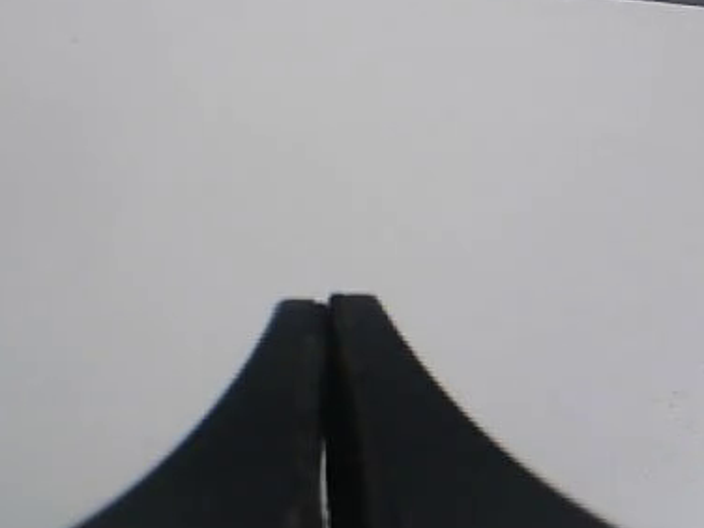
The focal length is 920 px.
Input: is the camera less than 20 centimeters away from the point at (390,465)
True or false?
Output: true
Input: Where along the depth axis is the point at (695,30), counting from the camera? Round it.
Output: 63 centimeters
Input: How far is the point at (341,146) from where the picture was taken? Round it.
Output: 48 centimeters
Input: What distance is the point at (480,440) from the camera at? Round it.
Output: 8 centimeters
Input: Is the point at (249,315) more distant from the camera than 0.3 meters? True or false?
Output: true
